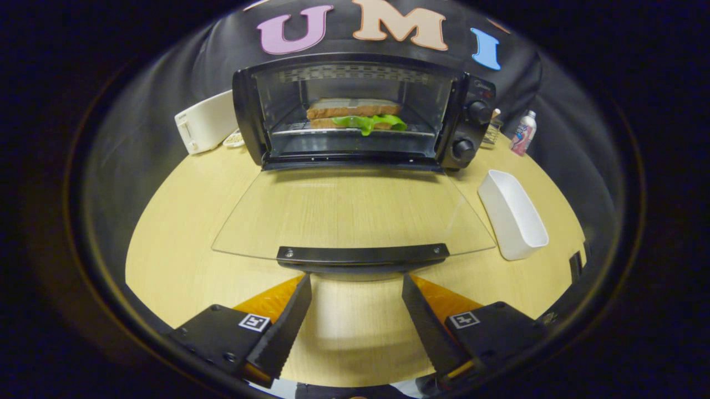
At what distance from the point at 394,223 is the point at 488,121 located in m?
0.21

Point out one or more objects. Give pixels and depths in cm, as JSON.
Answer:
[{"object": "toaster oven", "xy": [360, 113], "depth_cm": 19.3}]

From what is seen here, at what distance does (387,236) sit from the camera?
194 millimetres

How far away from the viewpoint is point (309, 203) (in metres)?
0.22

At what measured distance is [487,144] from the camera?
0.37 meters

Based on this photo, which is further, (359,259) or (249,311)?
(359,259)

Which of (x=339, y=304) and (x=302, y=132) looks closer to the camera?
(x=339, y=304)

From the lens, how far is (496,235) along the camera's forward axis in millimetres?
195

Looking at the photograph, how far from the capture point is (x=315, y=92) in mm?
303

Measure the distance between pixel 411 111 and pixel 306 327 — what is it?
42.2 centimetres

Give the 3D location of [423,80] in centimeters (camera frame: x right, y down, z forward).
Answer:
(10.2, -23.0, 20.8)

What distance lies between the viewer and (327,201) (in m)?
0.23

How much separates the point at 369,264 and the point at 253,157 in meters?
0.23

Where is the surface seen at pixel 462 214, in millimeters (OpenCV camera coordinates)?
(140, 12, 220)

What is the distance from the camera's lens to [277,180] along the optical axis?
9.90 inches

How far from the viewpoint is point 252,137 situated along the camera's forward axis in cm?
19.7

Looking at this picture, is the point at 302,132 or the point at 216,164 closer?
the point at 302,132

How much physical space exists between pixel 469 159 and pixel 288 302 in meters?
0.29
